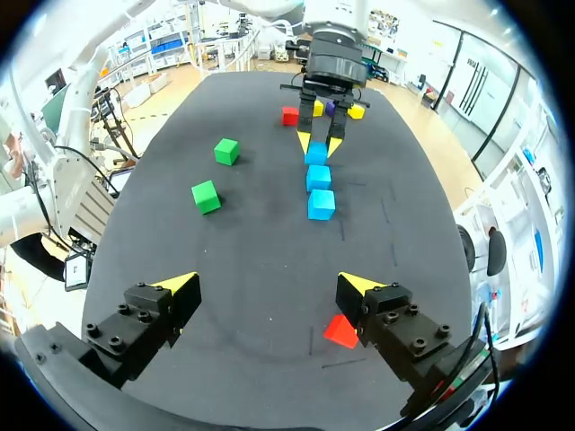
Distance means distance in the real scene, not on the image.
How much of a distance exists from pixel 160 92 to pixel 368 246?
332.1 centimetres

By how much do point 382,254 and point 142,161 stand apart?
458 millimetres

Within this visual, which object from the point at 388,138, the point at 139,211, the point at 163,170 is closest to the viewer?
the point at 139,211

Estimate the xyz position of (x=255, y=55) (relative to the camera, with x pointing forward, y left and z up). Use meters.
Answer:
(2.916, 0.396, 3.154)

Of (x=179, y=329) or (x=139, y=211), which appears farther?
(x=139, y=211)

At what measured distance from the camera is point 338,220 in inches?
10.24

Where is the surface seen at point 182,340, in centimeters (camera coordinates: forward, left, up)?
(16.4, 10.8, -15.5)

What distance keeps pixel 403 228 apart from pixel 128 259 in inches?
16.79

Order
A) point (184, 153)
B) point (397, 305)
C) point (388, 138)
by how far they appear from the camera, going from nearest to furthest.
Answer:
point (397, 305)
point (184, 153)
point (388, 138)

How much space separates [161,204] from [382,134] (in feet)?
1.636

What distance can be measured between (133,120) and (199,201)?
2549mm

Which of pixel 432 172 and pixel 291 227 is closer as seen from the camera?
pixel 291 227

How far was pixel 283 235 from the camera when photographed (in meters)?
0.245

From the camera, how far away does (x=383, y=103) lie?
506 millimetres

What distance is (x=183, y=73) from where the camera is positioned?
2600mm

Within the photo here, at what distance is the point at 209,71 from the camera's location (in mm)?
2429

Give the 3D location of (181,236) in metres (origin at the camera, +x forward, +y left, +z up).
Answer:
(0.235, 0.128, -0.037)

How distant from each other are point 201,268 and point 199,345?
0.098 meters

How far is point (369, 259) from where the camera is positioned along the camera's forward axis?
230mm

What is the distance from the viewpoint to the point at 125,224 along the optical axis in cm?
23.7

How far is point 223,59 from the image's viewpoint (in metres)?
2.087

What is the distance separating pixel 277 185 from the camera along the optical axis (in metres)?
0.287

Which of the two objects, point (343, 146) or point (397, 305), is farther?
point (343, 146)
